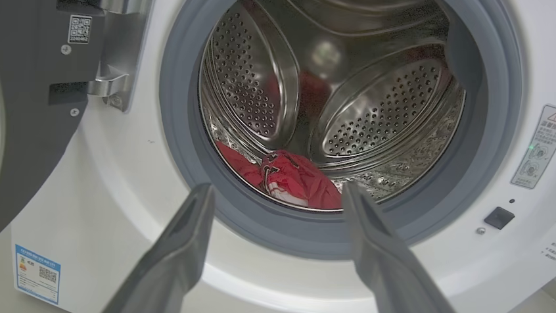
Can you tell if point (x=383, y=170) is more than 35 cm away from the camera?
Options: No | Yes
Yes
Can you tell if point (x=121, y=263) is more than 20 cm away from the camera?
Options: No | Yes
Yes
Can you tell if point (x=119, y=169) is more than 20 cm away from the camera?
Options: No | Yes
Yes
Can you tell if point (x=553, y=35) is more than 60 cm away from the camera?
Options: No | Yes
No
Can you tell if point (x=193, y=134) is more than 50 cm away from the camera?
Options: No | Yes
No
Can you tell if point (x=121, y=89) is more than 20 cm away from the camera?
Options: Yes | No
Yes
